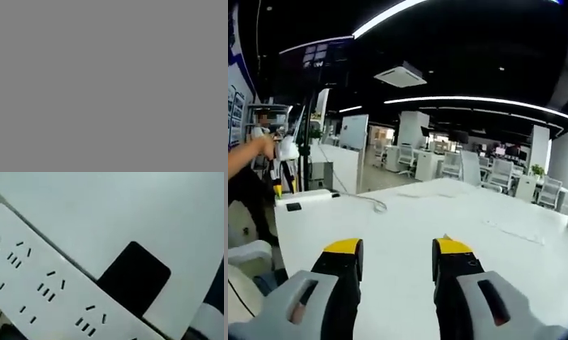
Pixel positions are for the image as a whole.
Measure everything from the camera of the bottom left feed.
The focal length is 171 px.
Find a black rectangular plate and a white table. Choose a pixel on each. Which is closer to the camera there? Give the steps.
Black rectangular plate: at (133, 279), depth ≈ 14.9 cm
White table: at (139, 177), depth ≈ 18.8 cm
Comparison: 14.9 < 18.8
Closer: black rectangular plate
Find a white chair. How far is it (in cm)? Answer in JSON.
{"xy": [221, 331], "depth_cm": 23.1}
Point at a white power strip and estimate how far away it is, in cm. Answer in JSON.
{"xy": [50, 302], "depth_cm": 12.8}
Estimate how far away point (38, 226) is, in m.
0.16
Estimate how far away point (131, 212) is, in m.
0.17
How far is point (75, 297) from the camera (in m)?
0.13
